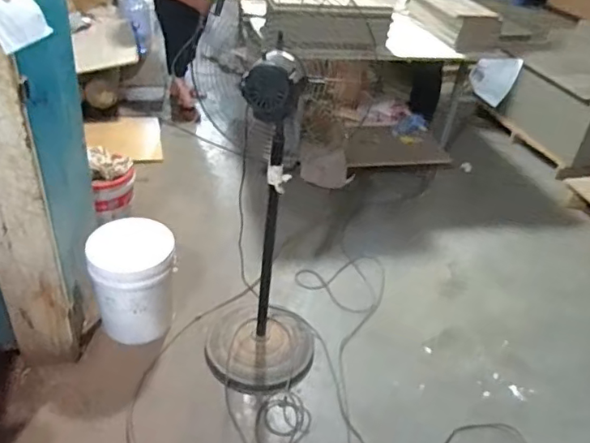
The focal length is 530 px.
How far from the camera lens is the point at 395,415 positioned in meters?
1.758

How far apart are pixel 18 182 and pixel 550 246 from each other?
2.247 metres

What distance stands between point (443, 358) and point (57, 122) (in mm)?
1537

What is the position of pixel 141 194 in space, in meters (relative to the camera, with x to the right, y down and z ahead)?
(-0.740, -0.131, 2.523)

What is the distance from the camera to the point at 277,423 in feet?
5.535

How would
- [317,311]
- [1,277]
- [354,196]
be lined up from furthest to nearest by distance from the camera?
[354,196]
[317,311]
[1,277]

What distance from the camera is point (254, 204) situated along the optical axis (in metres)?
2.162

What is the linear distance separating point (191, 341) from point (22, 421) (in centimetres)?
57.0

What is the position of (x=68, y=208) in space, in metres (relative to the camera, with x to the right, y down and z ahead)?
(-0.712, -0.042, 1.643)

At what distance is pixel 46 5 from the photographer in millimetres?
1383

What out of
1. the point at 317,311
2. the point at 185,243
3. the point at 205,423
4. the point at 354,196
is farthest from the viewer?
the point at 354,196

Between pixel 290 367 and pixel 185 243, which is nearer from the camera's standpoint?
pixel 290 367

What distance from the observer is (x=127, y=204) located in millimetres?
2158

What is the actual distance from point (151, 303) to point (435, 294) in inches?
46.04

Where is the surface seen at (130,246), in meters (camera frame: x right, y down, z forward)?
(-0.536, 0.080, 1.703)

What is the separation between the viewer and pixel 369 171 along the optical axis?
114.82 inches

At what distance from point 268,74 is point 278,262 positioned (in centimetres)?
110.4

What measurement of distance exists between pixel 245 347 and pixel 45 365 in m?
0.659

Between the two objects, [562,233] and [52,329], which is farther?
[562,233]

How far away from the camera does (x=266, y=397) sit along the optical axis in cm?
176.3

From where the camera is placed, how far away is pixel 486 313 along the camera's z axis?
2.151m

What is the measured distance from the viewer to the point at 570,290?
220.4 cm

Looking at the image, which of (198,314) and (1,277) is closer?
(1,277)
